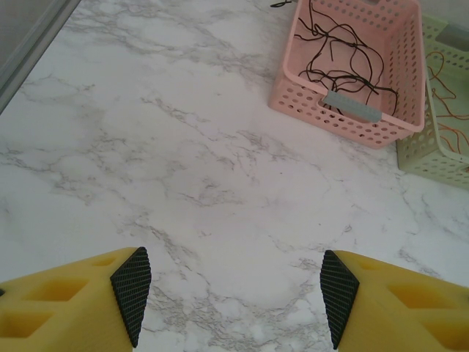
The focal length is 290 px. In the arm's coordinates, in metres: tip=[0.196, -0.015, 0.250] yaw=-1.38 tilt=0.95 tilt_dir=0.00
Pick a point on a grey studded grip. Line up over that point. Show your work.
Grey studded grip: pixel (334, 99)
Going straight down, the gripper lands at: (180, 290)
Error right in the image ≈ 0.168 m
Error up in the image ≈ 0.228 m
Image right, in the arm's axes = (cos(yaw), sin(yaw)) = (cos(-1.38), sin(-1.38)) = (0.190, -0.982)
Image up, in the arm's axes = (-sin(yaw), cos(yaw)) = (0.982, 0.190)
Move = error right × image right + error up × image up = 0.168 × (0.190, -0.982) + 0.228 × (0.982, 0.190) = (0.256, -0.122) m
New position = tip + move = (0.196, -0.015) + (0.256, -0.122) = (0.452, -0.137) m
Distance to move = √(0.256² + (-0.122)²) = 0.284 m
Lined up before moving (within 0.02 m)? 0.284 ≥ 0.02, so no
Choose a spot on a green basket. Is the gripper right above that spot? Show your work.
Green basket: pixel (426, 155)
Going straight down, the gripper lands at: (180, 290)
Error right in the image ≈ 0.320 m
Error up in the image ≈ 0.180 m
Image right, in the arm's axes = (cos(yaw), sin(yaw)) = (cos(-1.38), sin(-1.38)) = (0.190, -0.982)
Image up, in the arm's axes = (-sin(yaw), cos(yaw)) = (0.982, 0.190)
Move = error right × image right + error up × image up = 0.320 × (0.190, -0.982) + 0.180 × (0.982, 0.190) = (0.238, -0.280) m
New position = tip + move = (0.196, -0.015) + (0.238, -0.280) = (0.434, -0.295) m
Distance to move = √(0.238² + (-0.280)²) = 0.367 m
Lined up (within 0.02 m)? 0.367 ≥ 0.02, so no
